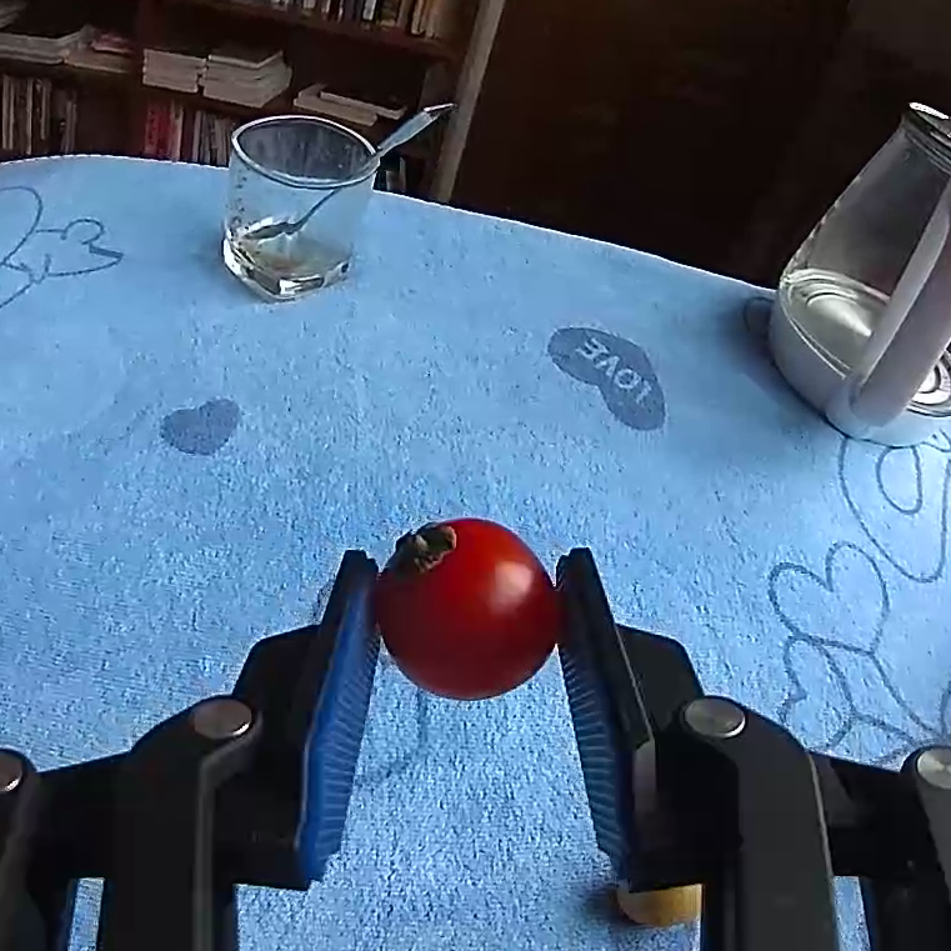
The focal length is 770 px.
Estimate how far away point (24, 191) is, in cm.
38.9
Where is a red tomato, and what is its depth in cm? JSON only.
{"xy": [464, 602], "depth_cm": 11.0}
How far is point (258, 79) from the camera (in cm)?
173.7
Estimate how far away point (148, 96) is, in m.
1.776
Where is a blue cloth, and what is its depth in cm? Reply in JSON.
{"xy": [20, 474], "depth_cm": 24.8}
